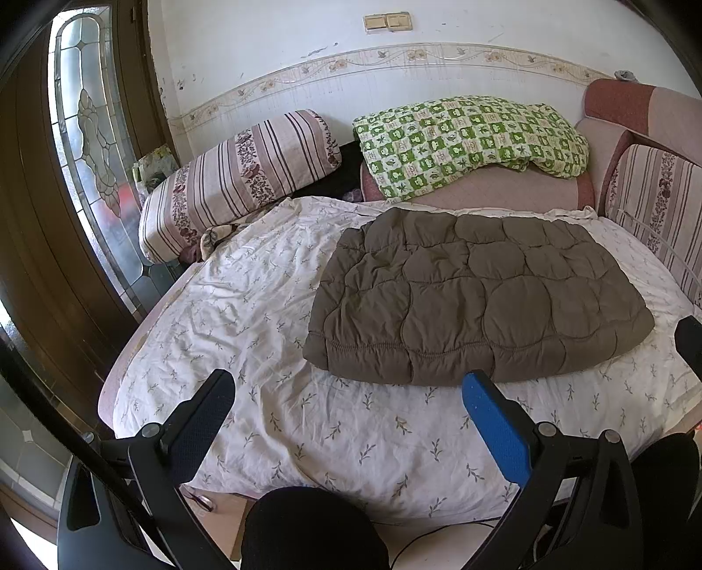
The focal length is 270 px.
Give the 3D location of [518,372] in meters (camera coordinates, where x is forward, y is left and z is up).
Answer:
(0.264, -0.200, -0.094)

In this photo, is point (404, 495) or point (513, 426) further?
point (404, 495)

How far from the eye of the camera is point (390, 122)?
2.209 ft

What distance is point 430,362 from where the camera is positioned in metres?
0.287

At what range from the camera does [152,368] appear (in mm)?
401

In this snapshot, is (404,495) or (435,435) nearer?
(404,495)

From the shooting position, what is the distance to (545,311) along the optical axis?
269mm

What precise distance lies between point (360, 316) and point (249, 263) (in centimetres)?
44.9

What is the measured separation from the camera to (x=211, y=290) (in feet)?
1.971

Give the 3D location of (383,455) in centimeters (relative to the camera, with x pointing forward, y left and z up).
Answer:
(25.7, -3.7, -17.9)

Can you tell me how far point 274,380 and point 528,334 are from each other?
1.069ft

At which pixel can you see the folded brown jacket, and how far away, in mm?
(478,298), 304 mm

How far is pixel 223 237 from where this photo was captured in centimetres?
78.1

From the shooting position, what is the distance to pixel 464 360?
10.82 inches

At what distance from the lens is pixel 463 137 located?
59.1 cm

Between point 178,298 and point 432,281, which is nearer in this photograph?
point 432,281

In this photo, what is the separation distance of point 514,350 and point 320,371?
0.254m

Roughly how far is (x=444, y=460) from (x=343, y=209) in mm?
709
